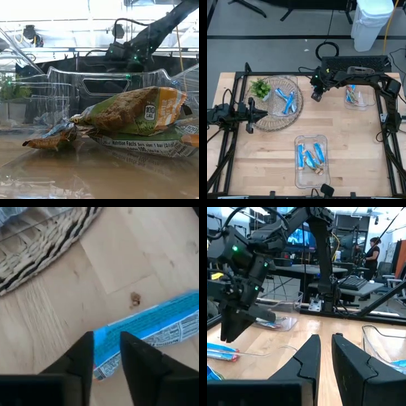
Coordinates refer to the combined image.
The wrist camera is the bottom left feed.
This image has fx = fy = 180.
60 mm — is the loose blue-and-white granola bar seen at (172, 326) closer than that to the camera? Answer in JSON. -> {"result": false}
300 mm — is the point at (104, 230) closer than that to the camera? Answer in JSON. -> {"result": true}
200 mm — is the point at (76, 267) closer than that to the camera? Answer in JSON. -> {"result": true}
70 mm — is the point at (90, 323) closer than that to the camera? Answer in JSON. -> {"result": false}
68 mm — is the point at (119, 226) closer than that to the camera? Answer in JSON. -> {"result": false}
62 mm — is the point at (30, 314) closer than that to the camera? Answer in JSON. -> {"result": false}
